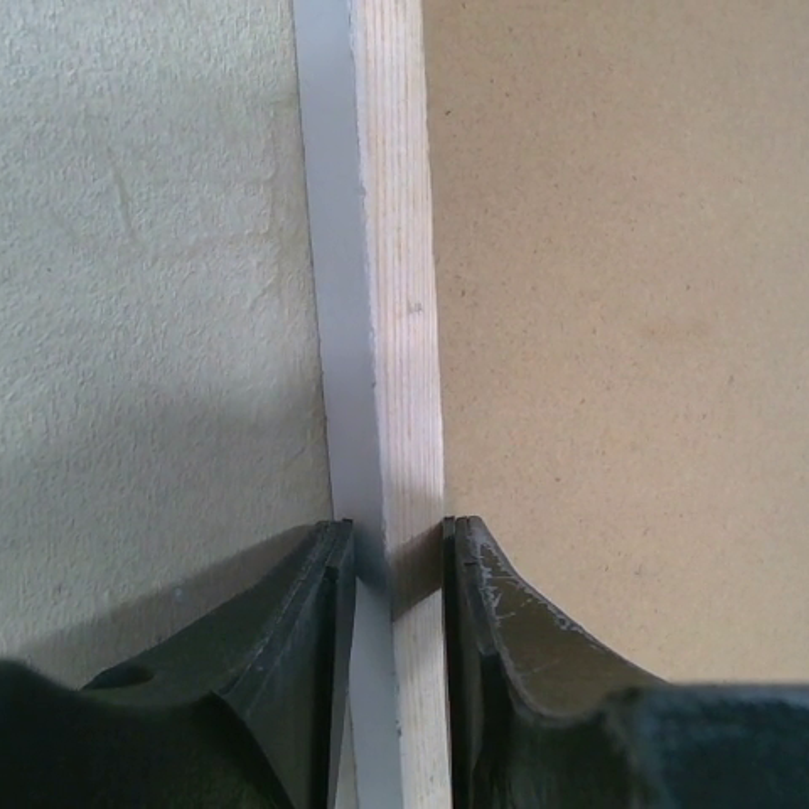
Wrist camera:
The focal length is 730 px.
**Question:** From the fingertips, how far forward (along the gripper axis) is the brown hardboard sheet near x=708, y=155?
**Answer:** approx. 109 millimetres

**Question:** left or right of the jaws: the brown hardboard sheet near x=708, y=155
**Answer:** right

